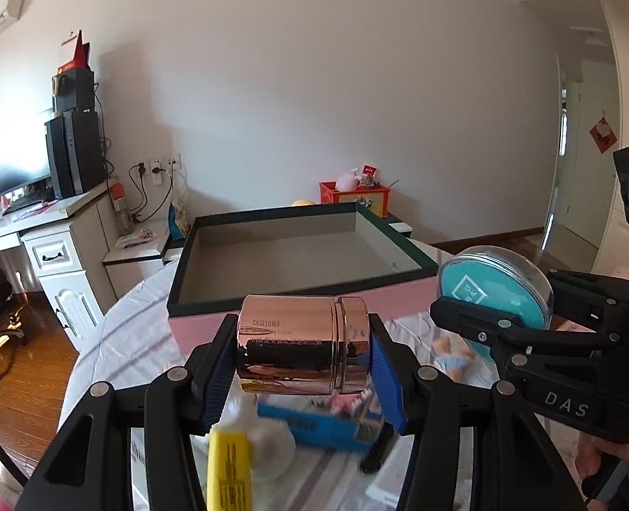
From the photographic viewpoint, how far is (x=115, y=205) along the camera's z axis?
1091 millimetres

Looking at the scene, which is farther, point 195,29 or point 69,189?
point 195,29

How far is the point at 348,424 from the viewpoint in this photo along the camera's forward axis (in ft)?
0.566

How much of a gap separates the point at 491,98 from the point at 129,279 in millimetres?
2646

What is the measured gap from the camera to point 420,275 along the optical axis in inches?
11.08

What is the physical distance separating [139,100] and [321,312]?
4.908ft

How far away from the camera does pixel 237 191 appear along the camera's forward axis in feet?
4.587

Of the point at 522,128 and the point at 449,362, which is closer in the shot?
the point at 449,362

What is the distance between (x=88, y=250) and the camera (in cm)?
84.9

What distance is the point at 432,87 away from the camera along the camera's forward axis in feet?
4.702

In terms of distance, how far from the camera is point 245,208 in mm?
1450

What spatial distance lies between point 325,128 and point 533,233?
269.4 centimetres

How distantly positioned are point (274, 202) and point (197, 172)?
448 mm

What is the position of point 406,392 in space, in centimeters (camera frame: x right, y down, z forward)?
(2.7, 3.9, 6.9)

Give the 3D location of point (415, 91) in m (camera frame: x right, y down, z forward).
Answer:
(0.642, -1.010, 1.420)

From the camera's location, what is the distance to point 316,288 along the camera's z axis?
25.3cm

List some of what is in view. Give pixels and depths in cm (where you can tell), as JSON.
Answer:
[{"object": "blue carton", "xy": [306, 424], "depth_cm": 17.4}, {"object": "yellow tube", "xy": [229, 483]}, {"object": "shiny rose-gold cream jar", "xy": [301, 343], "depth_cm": 10.0}, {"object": "empty pink box", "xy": [198, 332], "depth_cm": 23.7}, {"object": "case", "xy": [492, 287], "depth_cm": 12.8}]

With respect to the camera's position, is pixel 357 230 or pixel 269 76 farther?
pixel 269 76
